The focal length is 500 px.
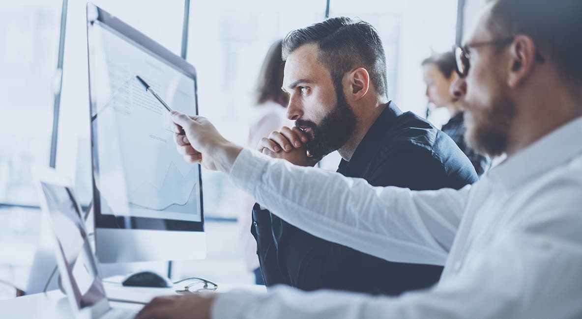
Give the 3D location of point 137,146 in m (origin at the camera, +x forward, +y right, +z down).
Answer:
(1.05, -0.32, -0.03)

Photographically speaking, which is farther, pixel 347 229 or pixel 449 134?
pixel 449 134

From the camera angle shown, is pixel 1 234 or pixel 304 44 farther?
pixel 1 234

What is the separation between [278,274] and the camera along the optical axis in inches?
51.7

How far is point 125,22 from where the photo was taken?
1083 millimetres

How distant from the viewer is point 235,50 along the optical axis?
5586mm

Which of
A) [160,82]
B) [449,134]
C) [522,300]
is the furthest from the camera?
[449,134]

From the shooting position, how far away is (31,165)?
2.95 feet

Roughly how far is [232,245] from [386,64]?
20.9 ft

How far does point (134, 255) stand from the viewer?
1.01 m

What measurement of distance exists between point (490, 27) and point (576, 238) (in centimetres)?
38

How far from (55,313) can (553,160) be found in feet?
2.78

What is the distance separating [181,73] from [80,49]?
326 centimetres

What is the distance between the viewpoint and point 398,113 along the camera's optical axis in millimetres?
1622

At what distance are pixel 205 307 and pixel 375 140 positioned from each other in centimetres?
100

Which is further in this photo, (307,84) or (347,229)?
(307,84)

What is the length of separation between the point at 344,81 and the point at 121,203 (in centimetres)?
91

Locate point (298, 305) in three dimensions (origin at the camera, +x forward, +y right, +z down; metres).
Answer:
(0.56, 0.01, 0.16)

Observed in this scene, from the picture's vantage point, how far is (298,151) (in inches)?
60.4

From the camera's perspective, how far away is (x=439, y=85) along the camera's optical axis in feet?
8.87

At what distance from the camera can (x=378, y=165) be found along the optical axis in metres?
1.33

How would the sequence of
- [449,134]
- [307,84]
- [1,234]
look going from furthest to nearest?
1. [1,234]
2. [449,134]
3. [307,84]

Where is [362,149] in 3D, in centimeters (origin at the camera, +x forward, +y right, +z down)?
(151, 21, -3)
